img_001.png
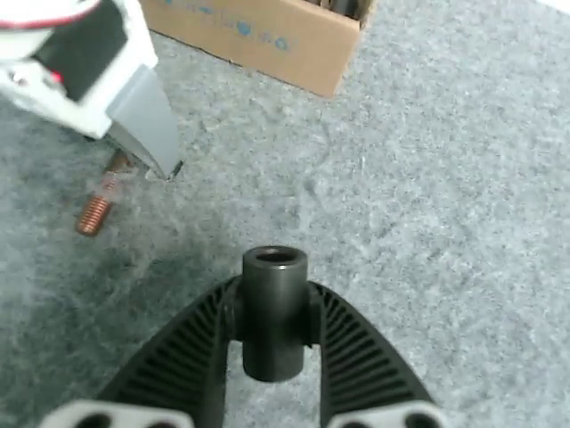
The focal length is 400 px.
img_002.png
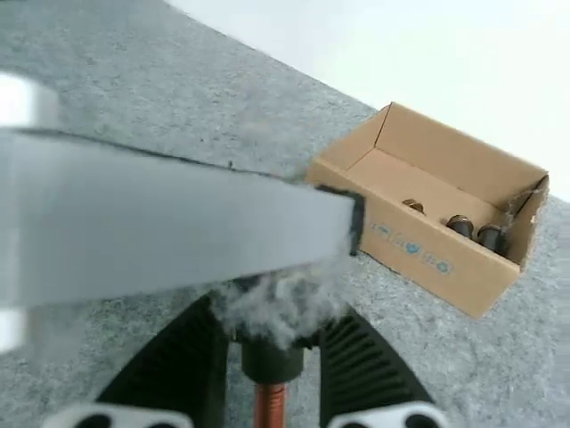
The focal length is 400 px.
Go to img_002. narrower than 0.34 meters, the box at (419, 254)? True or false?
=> true
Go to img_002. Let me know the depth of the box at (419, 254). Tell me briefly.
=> Roughly 0.267 meters from the viewpoint.
